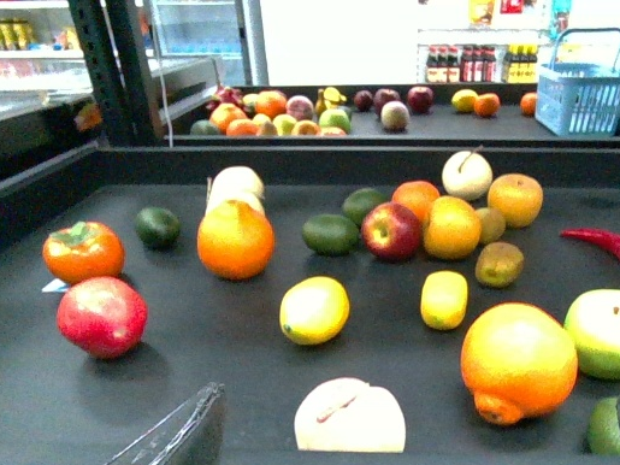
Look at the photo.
Approach-axis distance from fingertips to the big orange-yellow fruit at x=519, y=358, please. Tell me briefly. Answer: The big orange-yellow fruit at x=519, y=358 is 22.5cm ahead.
Does the TCP fall short of the lemon at x=313, y=308 after 10cm along its heading? Yes or no? Answer: Yes
So is the lemon at x=313, y=308 left of the fingers, or right of them? Tell me briefly. Answer: Looks like left.
